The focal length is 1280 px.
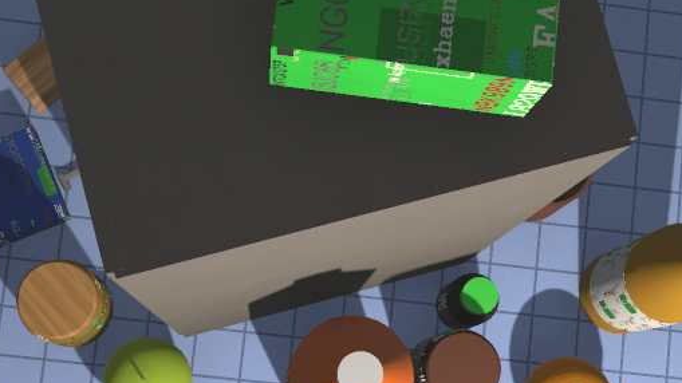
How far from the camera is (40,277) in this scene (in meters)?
1.038

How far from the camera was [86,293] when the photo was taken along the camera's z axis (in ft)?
3.406

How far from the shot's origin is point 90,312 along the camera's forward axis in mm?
1036

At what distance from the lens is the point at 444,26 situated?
567 mm

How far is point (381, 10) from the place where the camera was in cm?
56.7

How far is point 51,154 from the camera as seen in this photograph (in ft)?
3.788

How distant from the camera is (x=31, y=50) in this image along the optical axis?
112.4 centimetres

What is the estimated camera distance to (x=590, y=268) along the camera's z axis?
44.96 inches
